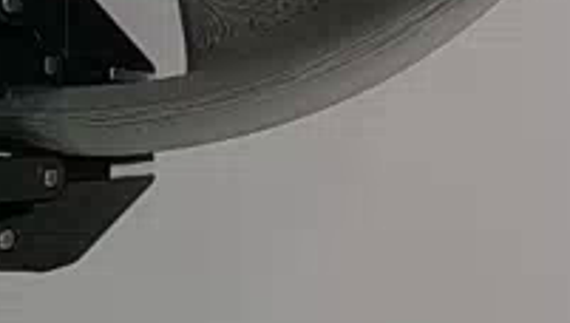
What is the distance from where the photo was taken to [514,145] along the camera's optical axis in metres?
0.331

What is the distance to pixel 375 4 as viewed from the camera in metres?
0.126

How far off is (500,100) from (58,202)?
0.260 meters

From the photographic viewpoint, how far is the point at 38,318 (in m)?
0.402

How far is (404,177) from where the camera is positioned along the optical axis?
0.346 m

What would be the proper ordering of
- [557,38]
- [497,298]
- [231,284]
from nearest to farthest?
[557,38] < [497,298] < [231,284]

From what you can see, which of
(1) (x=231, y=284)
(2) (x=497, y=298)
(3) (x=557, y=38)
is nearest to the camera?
(3) (x=557, y=38)

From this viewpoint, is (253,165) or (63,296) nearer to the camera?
(253,165)

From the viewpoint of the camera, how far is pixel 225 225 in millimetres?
372

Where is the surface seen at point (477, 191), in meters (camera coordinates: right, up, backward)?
(0.110, -0.017, -0.339)

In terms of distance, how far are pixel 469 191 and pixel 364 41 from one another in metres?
0.240

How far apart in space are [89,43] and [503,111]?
0.251m

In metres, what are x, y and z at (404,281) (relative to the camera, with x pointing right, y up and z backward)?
(0.070, -0.070, -0.355)

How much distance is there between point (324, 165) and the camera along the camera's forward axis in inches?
13.97

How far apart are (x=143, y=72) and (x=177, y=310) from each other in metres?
0.256

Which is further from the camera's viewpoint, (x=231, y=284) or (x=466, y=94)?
(x=231, y=284)

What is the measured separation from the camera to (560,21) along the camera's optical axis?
31.6 cm

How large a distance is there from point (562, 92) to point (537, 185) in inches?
2.17

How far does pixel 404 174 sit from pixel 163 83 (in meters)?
0.239

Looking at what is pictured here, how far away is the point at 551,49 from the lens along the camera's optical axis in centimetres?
31.9

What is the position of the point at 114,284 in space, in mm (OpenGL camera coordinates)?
(-97, -72, -390)

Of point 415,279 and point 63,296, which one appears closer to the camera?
point 415,279

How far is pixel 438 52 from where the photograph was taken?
0.333m
